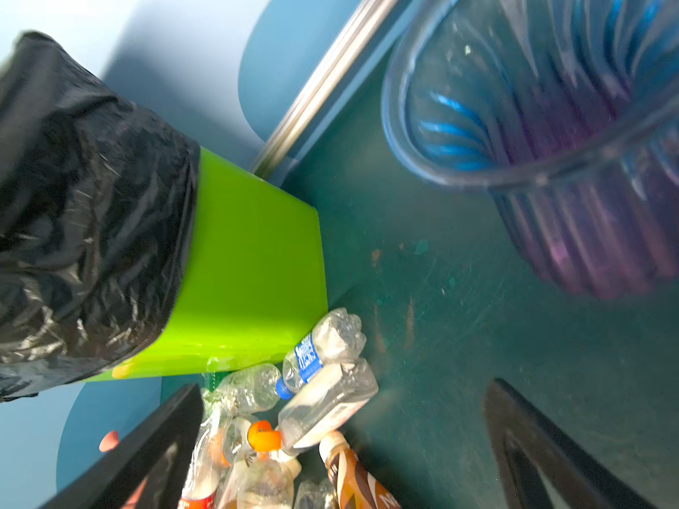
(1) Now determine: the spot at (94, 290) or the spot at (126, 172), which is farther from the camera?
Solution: spot at (126, 172)
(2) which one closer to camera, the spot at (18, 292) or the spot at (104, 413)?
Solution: spot at (18, 292)
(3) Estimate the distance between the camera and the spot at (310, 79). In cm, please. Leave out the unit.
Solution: 43.7
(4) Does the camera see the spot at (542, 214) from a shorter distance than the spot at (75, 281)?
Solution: Yes
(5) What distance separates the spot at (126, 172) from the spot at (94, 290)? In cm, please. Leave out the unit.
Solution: 10.9
